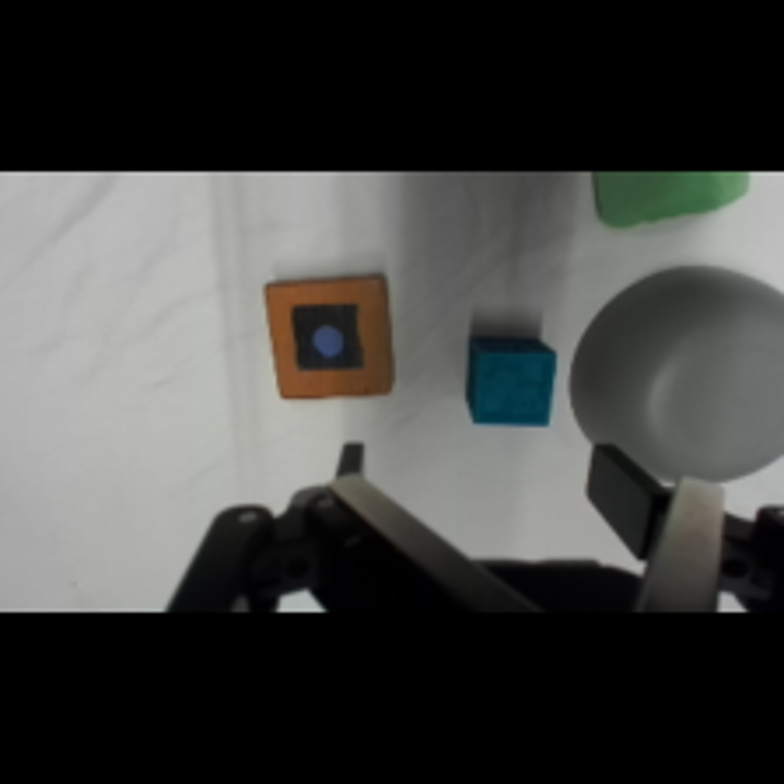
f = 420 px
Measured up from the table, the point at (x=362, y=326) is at 3.5 centimetres.
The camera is 34.7 centimetres above the table.
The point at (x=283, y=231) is 0.0 centimetres above the table.
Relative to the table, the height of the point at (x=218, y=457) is 0.0 centimetres.
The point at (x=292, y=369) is 3.5 centimetres above the table.
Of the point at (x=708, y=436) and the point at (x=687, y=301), the point at (x=708, y=436) is higher.
